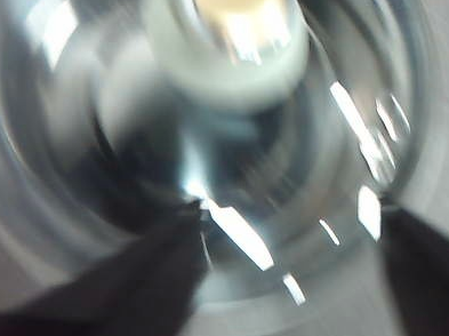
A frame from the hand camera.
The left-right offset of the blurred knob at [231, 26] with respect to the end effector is 1.0 in to the left.
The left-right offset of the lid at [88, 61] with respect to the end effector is 4.5 in to the left.
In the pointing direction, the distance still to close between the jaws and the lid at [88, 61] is 7.0 in.
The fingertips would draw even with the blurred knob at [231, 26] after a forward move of 3.7 in.
